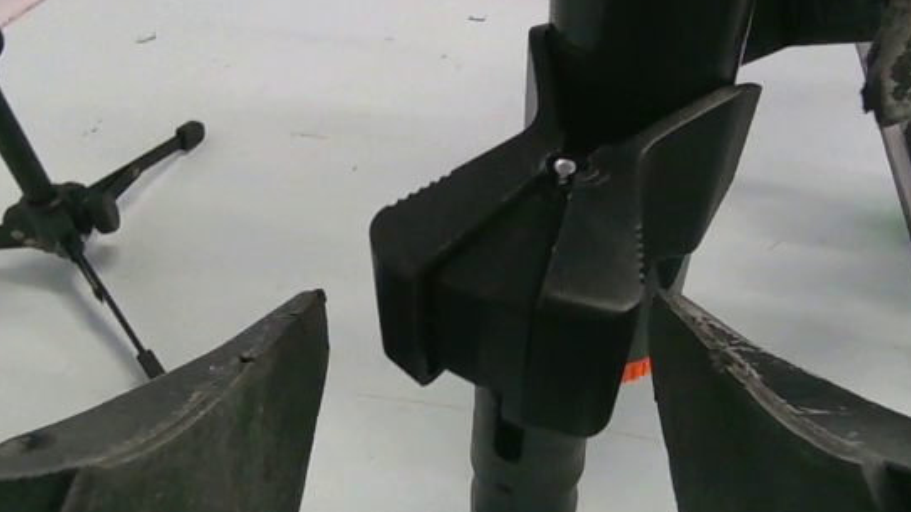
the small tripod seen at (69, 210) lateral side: Left
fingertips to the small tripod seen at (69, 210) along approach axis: 16.6 centimeters
